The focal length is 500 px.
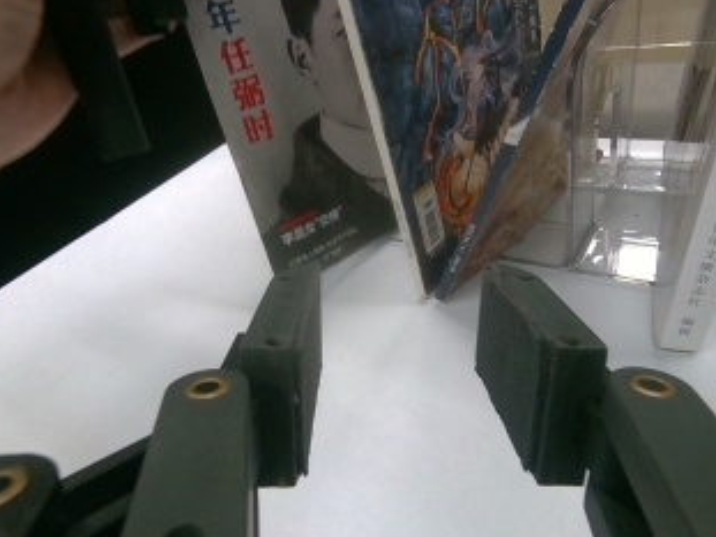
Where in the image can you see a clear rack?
(631, 187)

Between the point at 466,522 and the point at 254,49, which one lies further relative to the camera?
the point at 254,49

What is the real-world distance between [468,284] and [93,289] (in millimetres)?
307

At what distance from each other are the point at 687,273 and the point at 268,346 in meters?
0.200

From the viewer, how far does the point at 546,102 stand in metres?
0.219

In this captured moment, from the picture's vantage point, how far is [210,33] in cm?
25.6

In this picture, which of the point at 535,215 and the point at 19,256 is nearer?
the point at 535,215

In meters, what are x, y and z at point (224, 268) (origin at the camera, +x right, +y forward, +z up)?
(-0.105, 0.395, 0.000)

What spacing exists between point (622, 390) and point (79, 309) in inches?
16.31

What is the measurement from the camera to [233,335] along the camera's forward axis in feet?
1.067

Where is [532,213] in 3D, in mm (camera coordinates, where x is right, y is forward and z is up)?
(118, 340, 37)

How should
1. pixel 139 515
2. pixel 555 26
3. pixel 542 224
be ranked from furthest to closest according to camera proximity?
pixel 542 224 > pixel 555 26 > pixel 139 515

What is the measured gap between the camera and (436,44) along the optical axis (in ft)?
0.863

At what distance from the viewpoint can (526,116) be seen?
19.7 cm

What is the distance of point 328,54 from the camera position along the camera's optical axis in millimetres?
307

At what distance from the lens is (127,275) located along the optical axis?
0.420m

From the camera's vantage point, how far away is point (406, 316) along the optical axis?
30.0 centimetres

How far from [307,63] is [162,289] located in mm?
206
